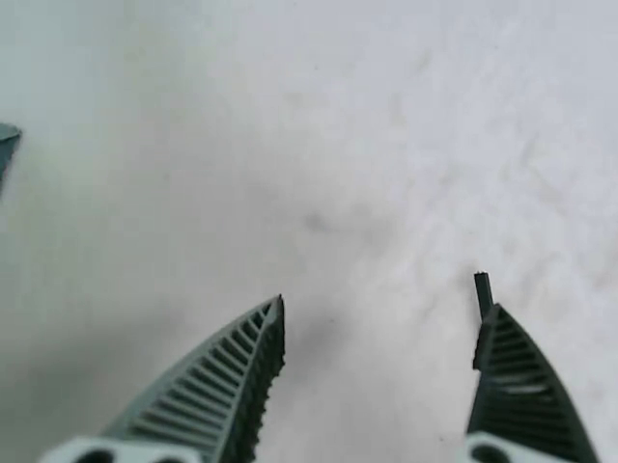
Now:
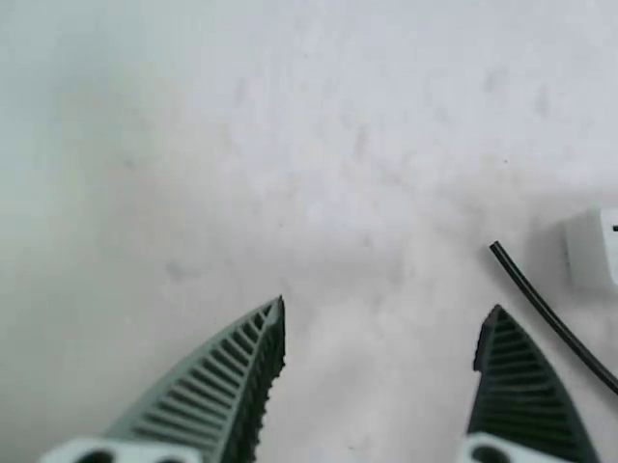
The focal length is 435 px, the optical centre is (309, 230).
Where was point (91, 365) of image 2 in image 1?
[210, 286]
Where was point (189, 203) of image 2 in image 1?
[342, 159]
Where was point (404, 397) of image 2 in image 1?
hidden
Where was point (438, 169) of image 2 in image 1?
[595, 200]
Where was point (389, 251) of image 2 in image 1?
[526, 265]
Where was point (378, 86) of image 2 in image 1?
[559, 99]
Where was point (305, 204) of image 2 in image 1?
[456, 194]
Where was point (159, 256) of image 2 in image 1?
[301, 202]
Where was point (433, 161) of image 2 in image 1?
[592, 191]
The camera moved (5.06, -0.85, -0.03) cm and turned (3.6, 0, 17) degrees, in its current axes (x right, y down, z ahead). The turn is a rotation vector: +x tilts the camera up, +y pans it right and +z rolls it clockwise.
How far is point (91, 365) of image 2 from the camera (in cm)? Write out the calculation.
Same point in image 1: (210, 286)
Lens distortion: small
Without the rotation = (210, 286) rotated by (-3.6, 0, -17) degrees = (234, 341)
Parallax in x = 234 - 91 = 143 px
Pixels from centre = 234 - 309 = -75 px
Depth = (focal length × move right - pixels from centre × move ahead) / parallax = (435 × 5.06 - (-75) × (-0.03)) / 143 = (2201.1 - 2.25) / 143 = 2198.85 / 143 = 15.4 cm
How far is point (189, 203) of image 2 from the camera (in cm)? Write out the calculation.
Same point in image 1: (342, 159)
Lens distortion: small
Without the rotation = (342, 159) rotated by (-3.6, 0, -17) degrees = (324, 180)
Parallax in x = 324 - 189 = 135 px
Pixels from centre = 324 - 309 = 15 px
Depth = (focal length × move right - pixels from centre × move ahead) / parallax = (435 × 5.06 - 15 × (-0.03)) / 135 = (2201.1 - (-0.45)) / 135 = 2201.55 / 135 = 16.3 cm
